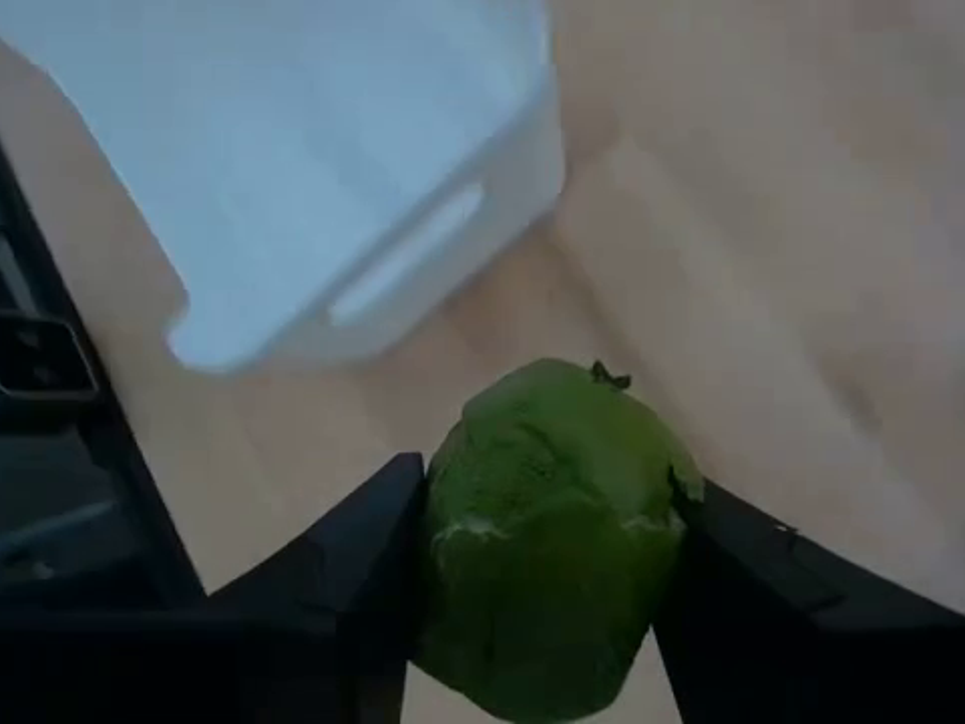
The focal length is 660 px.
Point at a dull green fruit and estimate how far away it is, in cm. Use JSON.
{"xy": [551, 521], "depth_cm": 7.9}
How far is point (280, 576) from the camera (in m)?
0.07
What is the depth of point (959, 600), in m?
0.19
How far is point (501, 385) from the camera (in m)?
0.10
